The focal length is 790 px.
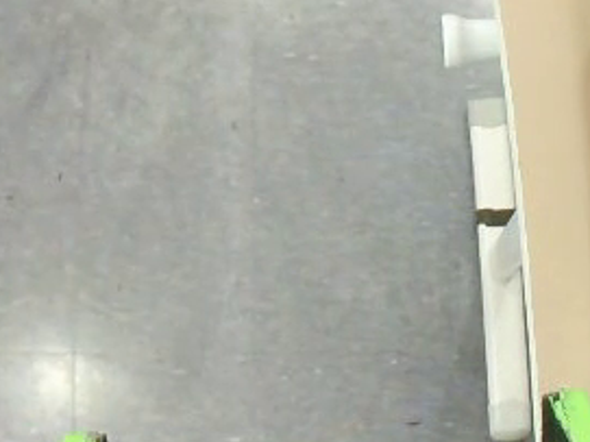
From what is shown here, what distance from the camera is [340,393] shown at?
1.16 meters

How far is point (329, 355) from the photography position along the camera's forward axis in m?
1.17

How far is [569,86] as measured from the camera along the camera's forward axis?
1.022 feet

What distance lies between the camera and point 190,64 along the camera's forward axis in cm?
127.4

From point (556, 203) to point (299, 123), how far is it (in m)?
0.94

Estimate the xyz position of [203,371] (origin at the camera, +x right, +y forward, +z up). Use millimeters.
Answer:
(-142, 1193, -231)

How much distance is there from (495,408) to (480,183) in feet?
1.07

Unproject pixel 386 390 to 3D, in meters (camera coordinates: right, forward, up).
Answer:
(0.134, 1.150, -0.253)

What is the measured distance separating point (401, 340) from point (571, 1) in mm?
884

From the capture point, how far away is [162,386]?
119.8 cm

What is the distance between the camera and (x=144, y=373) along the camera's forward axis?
3.955 ft

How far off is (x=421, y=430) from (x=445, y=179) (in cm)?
38.0

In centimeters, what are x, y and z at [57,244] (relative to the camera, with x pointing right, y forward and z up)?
(-39.1, 125.9, -4.1)

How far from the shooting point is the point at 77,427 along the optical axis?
120.8cm

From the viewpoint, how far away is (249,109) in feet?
4.08

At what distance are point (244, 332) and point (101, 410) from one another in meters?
0.27

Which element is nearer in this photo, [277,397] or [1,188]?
[277,397]

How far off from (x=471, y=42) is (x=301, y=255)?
0.75m

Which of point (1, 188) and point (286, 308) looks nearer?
point (286, 308)

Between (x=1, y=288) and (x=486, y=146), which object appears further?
(x=1, y=288)

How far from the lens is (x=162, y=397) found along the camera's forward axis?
1195 mm
